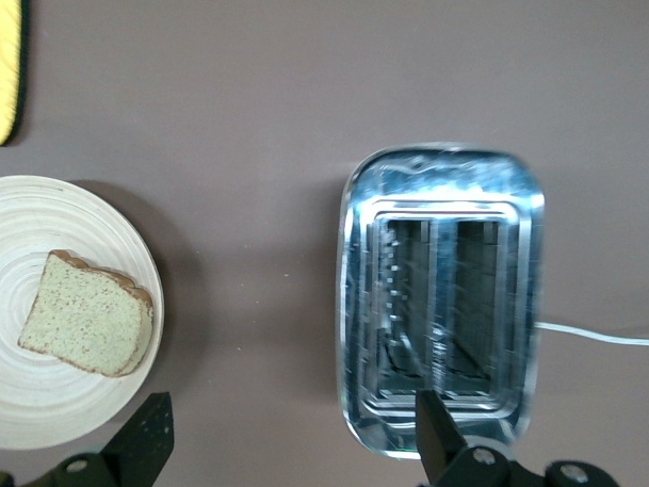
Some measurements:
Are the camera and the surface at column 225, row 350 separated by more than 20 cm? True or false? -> true
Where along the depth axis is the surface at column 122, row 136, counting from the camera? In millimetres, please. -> 491 mm
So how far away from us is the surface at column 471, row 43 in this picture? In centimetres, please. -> 47.0 cm
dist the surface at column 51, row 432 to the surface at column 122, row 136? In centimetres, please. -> 37.4 cm
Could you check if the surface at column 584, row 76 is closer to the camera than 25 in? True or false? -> true
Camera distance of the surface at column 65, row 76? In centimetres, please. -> 48.7 cm
